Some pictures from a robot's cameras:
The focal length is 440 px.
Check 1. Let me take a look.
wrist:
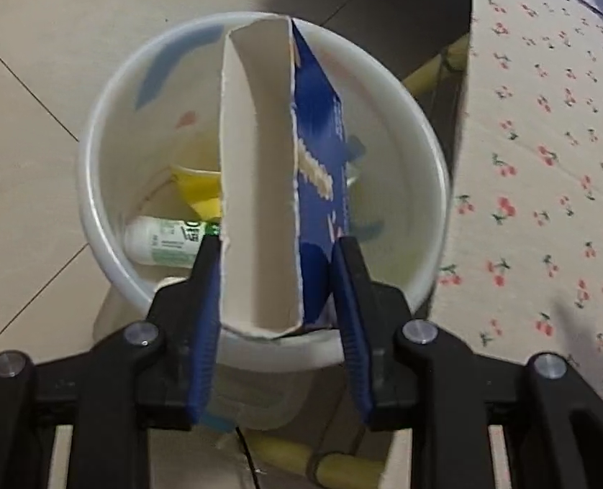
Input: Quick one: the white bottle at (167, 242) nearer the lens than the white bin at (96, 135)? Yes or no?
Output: No
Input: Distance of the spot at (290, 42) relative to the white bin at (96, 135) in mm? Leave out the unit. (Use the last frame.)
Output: 103
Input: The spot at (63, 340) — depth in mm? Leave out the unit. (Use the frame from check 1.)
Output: 413
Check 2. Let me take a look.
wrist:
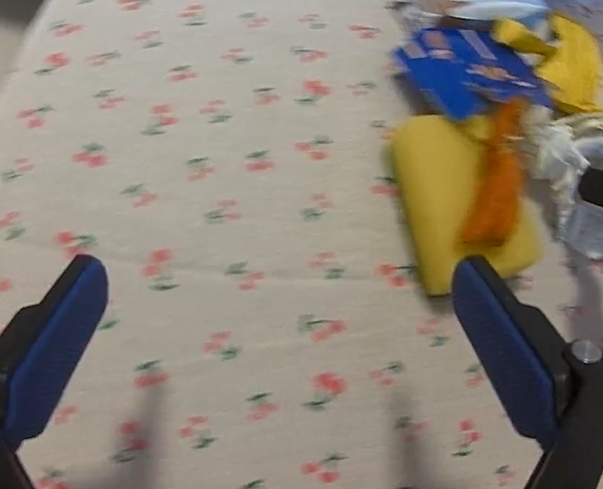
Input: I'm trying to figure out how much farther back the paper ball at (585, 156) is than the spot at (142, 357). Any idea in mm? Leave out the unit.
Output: 28
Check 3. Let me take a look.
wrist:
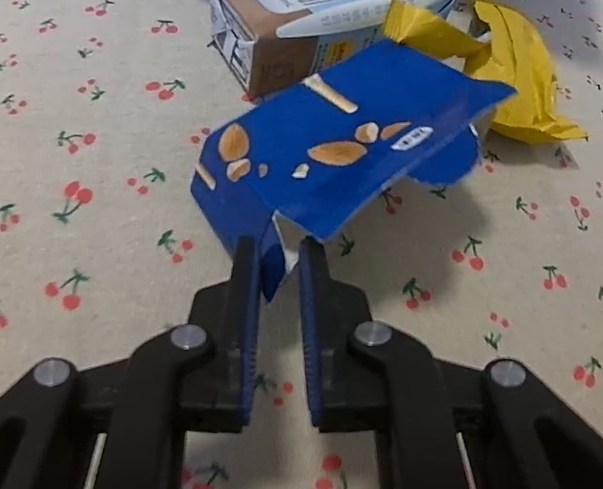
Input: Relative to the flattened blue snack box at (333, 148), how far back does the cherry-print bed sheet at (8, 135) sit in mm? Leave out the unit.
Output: 28
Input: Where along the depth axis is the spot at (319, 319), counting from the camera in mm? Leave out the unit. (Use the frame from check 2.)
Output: 198
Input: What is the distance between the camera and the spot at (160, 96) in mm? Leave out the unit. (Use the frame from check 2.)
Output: 215
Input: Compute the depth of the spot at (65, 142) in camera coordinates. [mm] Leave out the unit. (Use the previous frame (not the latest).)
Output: 196
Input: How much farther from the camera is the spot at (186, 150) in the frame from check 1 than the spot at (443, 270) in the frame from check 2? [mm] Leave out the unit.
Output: 114
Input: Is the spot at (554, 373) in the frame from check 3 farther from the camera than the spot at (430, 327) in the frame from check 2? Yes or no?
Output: No
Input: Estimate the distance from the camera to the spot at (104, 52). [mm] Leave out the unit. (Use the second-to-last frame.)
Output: 216
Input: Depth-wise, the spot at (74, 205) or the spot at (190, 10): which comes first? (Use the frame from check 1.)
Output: spot at (74, 205)
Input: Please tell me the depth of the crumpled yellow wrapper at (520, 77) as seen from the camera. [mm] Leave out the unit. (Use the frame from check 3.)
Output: 196
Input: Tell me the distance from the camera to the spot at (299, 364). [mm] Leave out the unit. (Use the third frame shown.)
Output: 143
